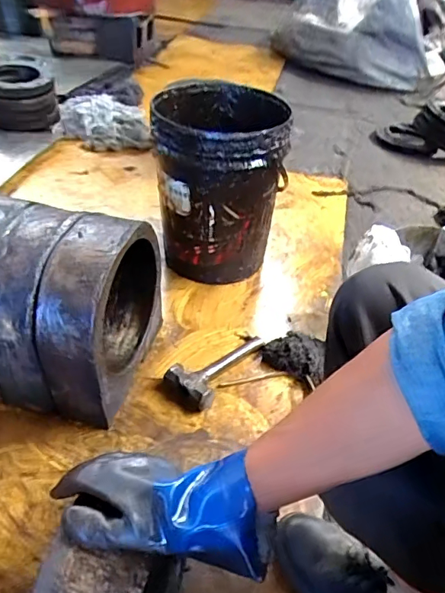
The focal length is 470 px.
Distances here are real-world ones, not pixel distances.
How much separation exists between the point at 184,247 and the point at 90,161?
2.410 feet

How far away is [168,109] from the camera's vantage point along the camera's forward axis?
105.8cm

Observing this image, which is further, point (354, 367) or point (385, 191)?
point (385, 191)

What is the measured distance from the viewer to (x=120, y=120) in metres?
1.72

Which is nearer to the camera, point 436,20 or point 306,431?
point 306,431

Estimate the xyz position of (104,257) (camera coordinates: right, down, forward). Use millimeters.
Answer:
(-177, -58, 706)

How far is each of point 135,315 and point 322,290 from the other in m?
0.46

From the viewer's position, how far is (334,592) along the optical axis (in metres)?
0.61

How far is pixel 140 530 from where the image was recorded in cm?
41.9

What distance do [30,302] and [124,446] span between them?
0.29 m

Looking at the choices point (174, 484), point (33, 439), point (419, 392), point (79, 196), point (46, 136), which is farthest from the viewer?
point (46, 136)

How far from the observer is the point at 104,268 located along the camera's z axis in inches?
27.22

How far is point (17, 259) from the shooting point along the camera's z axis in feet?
2.33

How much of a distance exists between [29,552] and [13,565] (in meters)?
0.03

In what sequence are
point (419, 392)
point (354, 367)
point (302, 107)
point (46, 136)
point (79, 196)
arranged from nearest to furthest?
point (419, 392)
point (354, 367)
point (79, 196)
point (46, 136)
point (302, 107)

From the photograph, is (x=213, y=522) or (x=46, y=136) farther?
(x=46, y=136)

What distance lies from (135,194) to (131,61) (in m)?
1.23

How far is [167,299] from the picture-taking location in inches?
43.34

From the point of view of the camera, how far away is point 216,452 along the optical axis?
2.647 ft

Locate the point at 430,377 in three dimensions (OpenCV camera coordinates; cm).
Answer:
(13.7, 5.4, 30.8)

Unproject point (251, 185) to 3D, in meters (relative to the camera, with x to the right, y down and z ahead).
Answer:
(0.061, -0.228, 0.981)

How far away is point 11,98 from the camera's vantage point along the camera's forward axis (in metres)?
1.66

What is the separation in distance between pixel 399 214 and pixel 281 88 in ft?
3.69
